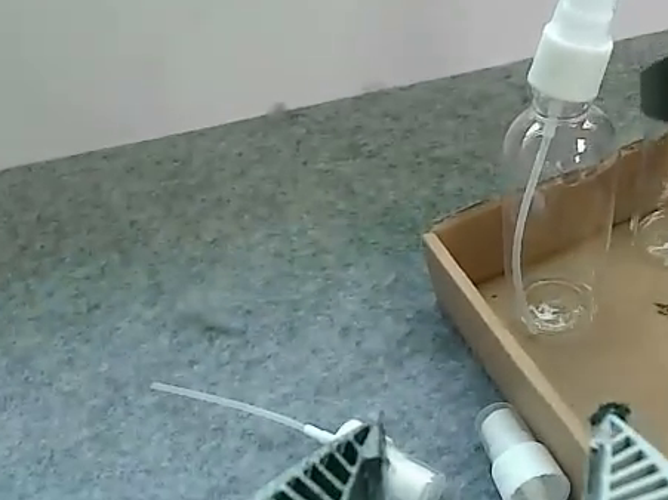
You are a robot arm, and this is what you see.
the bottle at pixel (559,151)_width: 4.2 cm.
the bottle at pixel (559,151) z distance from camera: 22.6 cm.
